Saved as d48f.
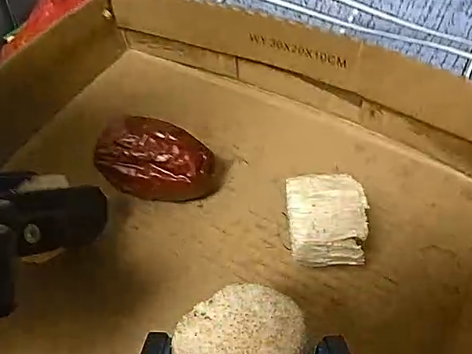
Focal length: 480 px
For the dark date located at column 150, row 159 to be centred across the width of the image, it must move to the right.
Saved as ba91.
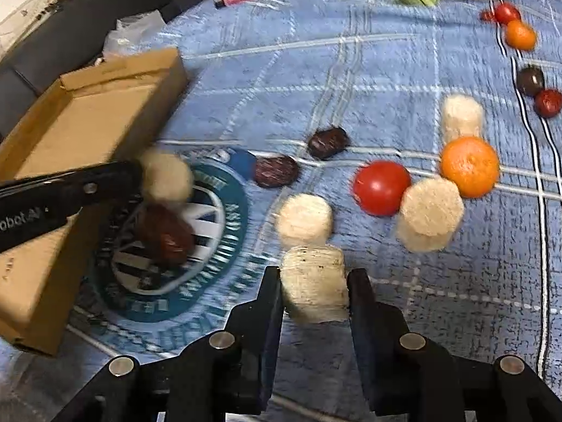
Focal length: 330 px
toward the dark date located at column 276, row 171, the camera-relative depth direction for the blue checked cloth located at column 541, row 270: farther
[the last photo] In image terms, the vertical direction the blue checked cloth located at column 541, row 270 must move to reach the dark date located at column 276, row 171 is up.
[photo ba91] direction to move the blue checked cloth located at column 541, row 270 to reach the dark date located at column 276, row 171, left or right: left
